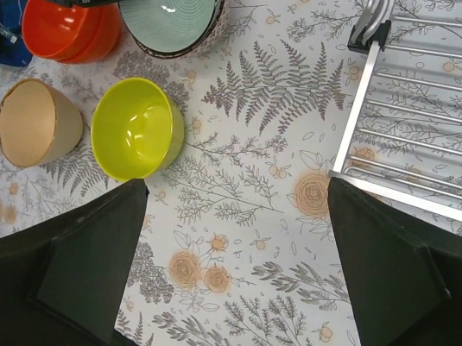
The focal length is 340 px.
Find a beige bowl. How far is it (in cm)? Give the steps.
Position in the image: (36, 122)
Opposite edges: (4, 156), (65, 95)
Size in pixels = sqrt((65 - 4)^2 + (156 - 95)^2) = 86 px
Actual size ≈ 10.9 cm
Depth = focal length * actual size / size in pixels = 340 * 10.9 / 86 = 43.1 cm
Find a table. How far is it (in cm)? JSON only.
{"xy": [256, 104], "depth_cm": 36.0}
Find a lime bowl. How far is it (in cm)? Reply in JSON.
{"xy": [136, 139], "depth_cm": 41.2}
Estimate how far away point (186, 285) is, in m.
0.376
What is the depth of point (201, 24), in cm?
33.6
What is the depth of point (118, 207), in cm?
11.8
